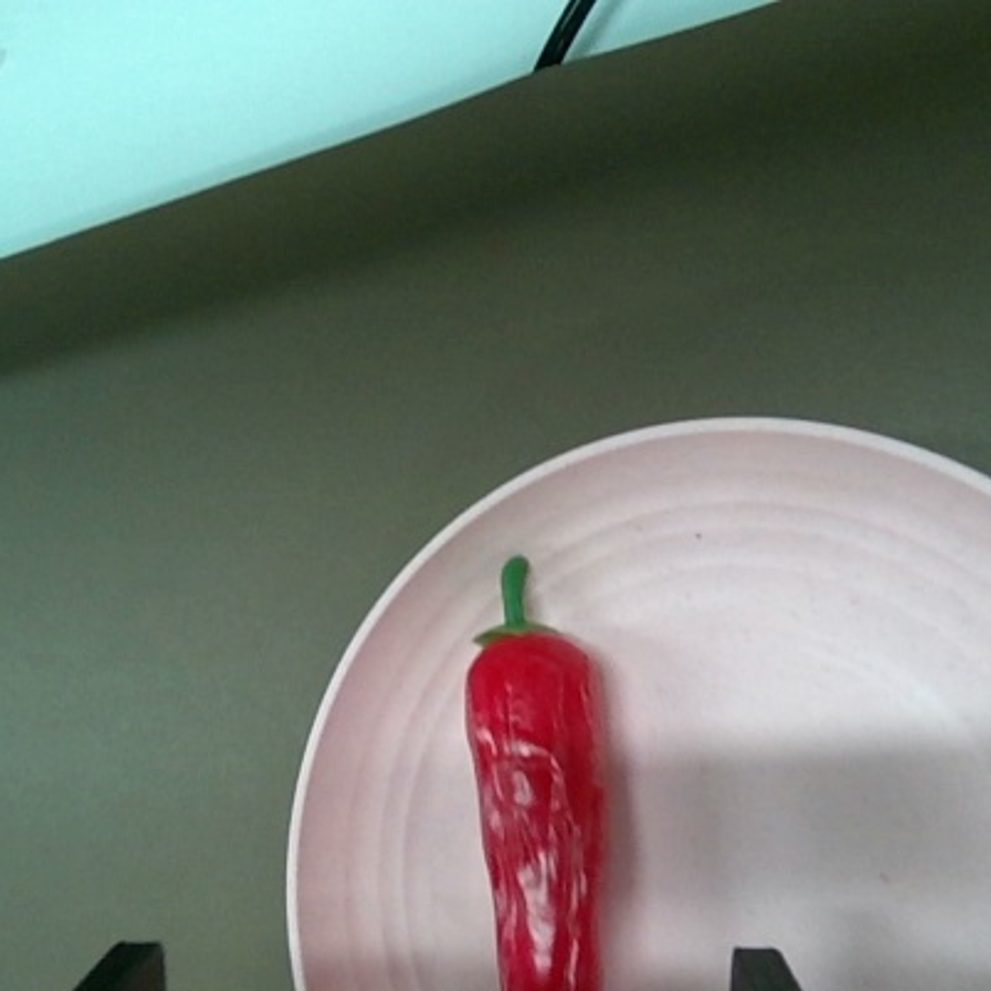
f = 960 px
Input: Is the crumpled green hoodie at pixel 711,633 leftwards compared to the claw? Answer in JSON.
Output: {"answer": null}
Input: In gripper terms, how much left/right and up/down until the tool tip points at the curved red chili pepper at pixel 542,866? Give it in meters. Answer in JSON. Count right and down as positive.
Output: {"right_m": 0.017, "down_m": -0.004}
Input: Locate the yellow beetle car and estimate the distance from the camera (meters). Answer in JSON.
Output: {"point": null, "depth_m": null}
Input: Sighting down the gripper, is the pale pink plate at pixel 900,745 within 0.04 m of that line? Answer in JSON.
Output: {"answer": false}
